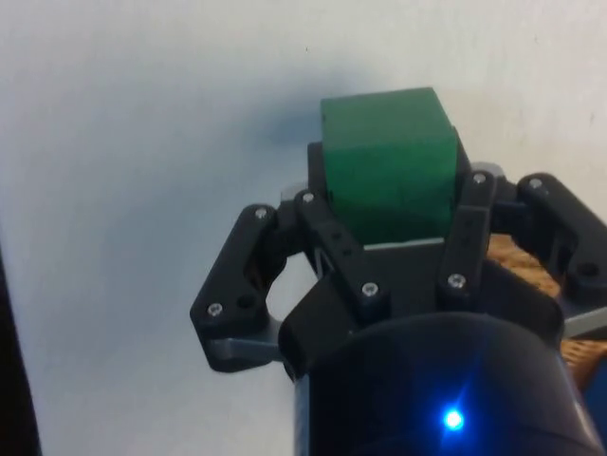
> Quick one: depth of the white cloth located at 143,142?
1. 32 centimeters
2. 17 centimeters
1
> Quick one: depth of the point at 64,112?
1. 16 centimeters
2. 31 centimeters
3. 58 centimeters
4. 110 centimeters
2
> Quick one: depth of the point at 40,46?
1. 29 centimeters
2. 42 centimeters
3. 14 centimeters
4. 20 centimeters
1
> Quick one: depth of the point at 55,294?
1. 38 centimeters
2. 66 centimeters
3. 114 centimeters
1
> Quick one: depth of the point at 187,145?
1. 32 centimeters
2. 11 centimeters
3. 7 centimeters
4. 19 centimeters
1
> Quick one: depth of the point at 428,47?
1. 29 centimeters
2. 3 centimeters
3. 14 centimeters
4. 7 centimeters
1
> What is the distance between the camera and the point at 101,435?
1. 147 centimeters
2. 82 centimeters
3. 265 centimeters
4. 46 centimeters
4
> Report the depth value at the point at 443,79.
1. 30 centimeters
2. 50 centimeters
1
